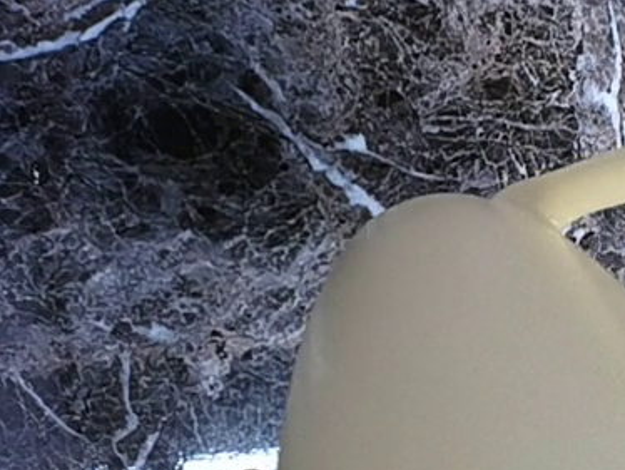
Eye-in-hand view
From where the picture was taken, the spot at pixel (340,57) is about 20.2 centimetres away.
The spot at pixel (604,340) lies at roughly 6.9 centimetres from the camera.
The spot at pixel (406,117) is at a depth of 20.9 centimetres.
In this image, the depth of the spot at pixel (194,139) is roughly 19.6 centimetres.
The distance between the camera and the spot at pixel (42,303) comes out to 19.1 centimetres.
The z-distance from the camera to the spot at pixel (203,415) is 20.8 centimetres.
